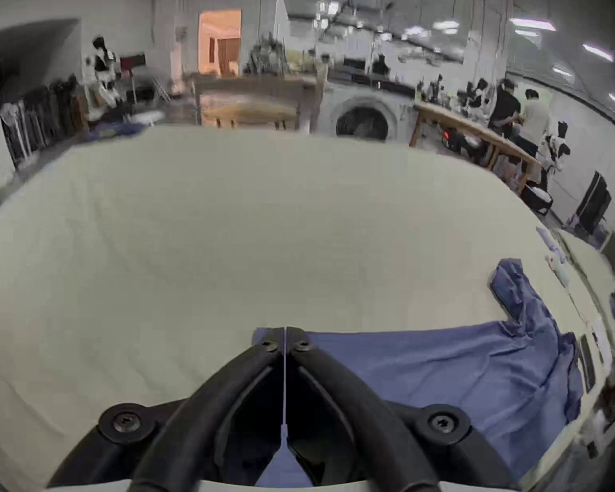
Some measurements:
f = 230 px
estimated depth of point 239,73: 49in
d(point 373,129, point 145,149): 51in
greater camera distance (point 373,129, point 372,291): Point 373,129
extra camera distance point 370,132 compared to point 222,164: 32in
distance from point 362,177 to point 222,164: 14in
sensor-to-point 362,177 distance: 22in
